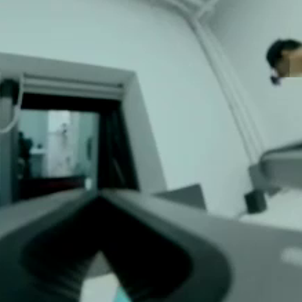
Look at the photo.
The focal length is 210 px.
Input: Are the camera and pixel column 149, row 69 separated by more than 300 centimeters?
Output: No.
Input: From pixel column 64, row 36, how far is pixel column 149, row 69? Roughly is fine.
Output: Approx. 64 centimeters.
Input: What is the true 3D distance from pixel column 146, row 66 to pixel column 136, row 119? Roughly is fine.
Output: Approx. 40 centimeters.
Input: Pixel column 64, row 36 or pixel column 197, row 167, which one's closer?
Output: Pixel column 64, row 36.
Input: For this image, determine the depth of pixel column 45, row 46. Roughly is fine.
Output: Approx. 92 centimeters.
Input: Tell me the distance from the viewpoint to pixel column 146, row 66. Roughly is fine.
Output: Approx. 139 centimeters.
Input: please estimate depth for pixel column 146, row 142
Roughly is fine.
Output: Approx. 128 centimeters.
